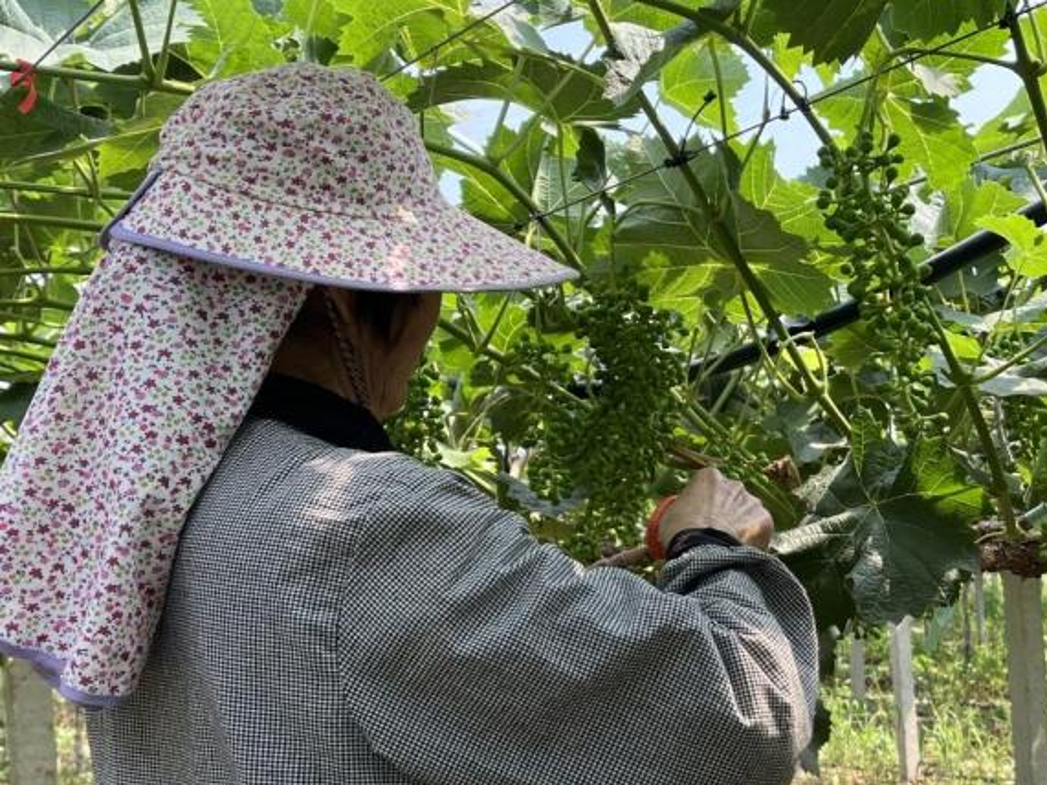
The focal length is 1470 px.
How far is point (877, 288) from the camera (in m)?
1.454
